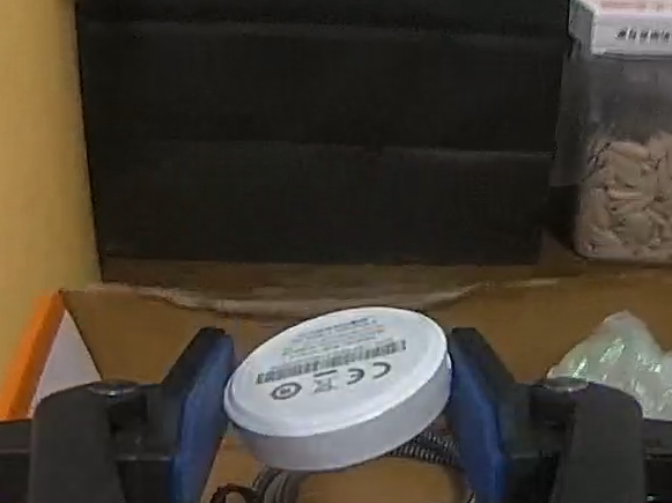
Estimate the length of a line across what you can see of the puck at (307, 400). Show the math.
Actual size ~ 3.4 cm
Edge pixels: (231, 426), (447, 354)
Apparent size = sqrt((447 - 231)**2 + (426 - 354)**2) = 228 px
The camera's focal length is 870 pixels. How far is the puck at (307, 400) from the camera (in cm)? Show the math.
Distance from the camera = focal length * actual size / apparent size = 870 * 3.4 / 228 = 13.0 cm
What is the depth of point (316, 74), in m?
0.439
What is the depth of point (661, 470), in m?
0.099
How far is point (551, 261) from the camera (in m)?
0.464
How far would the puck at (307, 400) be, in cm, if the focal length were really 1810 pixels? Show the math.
Distance from the camera = focal length * actual size / apparent size = 1810 * 3.4 / 228 = 27.0 cm
